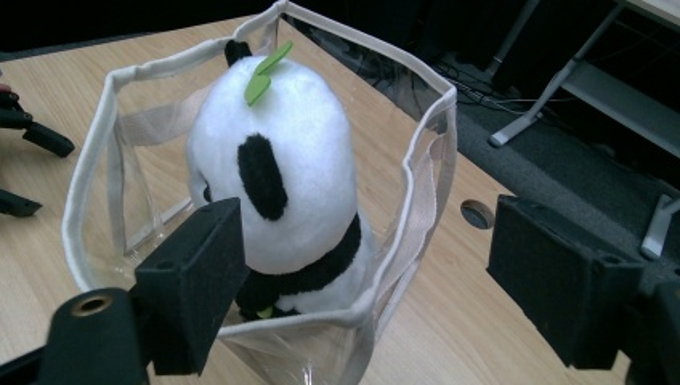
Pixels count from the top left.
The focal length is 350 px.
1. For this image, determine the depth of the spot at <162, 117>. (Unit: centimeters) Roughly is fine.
It's about 23 centimeters away.
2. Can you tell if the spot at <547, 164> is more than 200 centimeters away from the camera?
Nope.
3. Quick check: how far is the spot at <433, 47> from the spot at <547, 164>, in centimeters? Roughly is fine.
I'd say 83 centimeters.
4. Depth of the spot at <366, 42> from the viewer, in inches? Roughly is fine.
Close to 13 inches.
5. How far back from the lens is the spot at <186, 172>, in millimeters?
404 millimeters.
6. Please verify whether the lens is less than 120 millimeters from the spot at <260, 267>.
Nope.
